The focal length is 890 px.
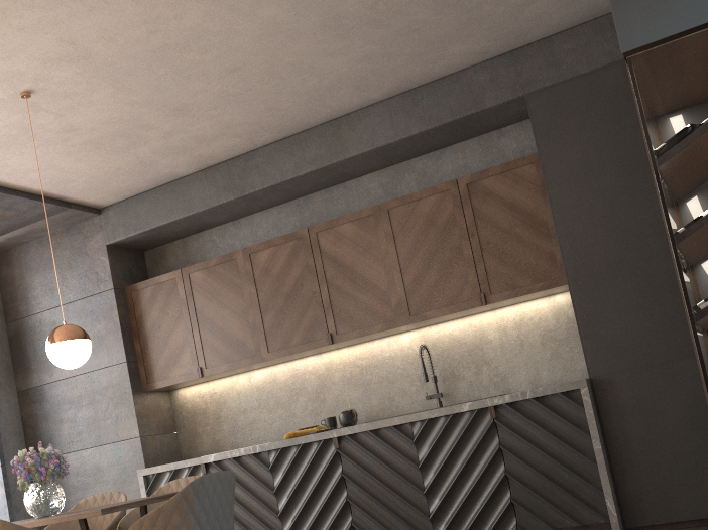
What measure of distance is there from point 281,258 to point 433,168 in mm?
1253

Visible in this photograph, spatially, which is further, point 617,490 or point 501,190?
point 501,190

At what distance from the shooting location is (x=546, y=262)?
575cm

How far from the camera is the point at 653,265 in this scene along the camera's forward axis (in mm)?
5331

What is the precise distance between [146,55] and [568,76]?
8.36 ft

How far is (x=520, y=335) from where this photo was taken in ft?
20.1

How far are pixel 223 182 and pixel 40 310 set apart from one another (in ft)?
6.58

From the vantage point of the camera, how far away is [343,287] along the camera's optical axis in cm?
631

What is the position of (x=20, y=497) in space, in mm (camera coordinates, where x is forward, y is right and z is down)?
(6985, -2728, 1892)

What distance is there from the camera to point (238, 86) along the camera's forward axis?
17.8 feet

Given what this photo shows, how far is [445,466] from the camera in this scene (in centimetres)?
564

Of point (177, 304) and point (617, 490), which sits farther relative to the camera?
point (177, 304)

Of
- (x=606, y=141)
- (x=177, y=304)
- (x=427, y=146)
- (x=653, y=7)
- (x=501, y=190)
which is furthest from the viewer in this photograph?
(x=177, y=304)

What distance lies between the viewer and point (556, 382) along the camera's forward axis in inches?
235

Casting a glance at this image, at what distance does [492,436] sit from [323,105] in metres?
2.42

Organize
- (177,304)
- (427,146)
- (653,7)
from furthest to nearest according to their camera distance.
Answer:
(177,304)
(427,146)
(653,7)

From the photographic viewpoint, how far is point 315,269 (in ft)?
21.0

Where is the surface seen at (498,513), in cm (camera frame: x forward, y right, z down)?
(547, 90, 154)

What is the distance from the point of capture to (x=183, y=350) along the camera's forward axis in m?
6.81

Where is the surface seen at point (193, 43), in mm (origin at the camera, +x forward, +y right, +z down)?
(4794, -849, -1156)

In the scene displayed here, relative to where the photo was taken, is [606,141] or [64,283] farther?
[64,283]

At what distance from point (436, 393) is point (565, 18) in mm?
2527

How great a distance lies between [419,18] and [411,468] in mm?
2736
